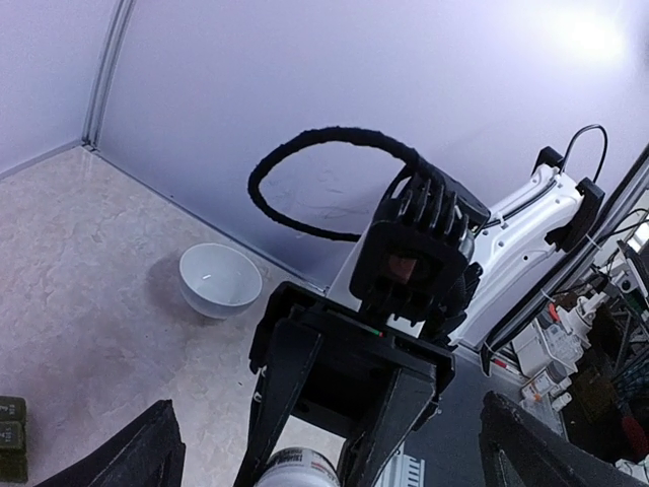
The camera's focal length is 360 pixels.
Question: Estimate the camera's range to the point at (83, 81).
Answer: Somewhere near 56.8 cm.

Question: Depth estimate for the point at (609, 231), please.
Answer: Roughly 53.4 cm from the viewpoint.

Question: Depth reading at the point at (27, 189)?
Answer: Close to 46.2 cm.

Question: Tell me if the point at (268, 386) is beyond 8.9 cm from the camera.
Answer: yes

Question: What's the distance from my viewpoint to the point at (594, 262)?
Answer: Its depth is about 59.2 cm.

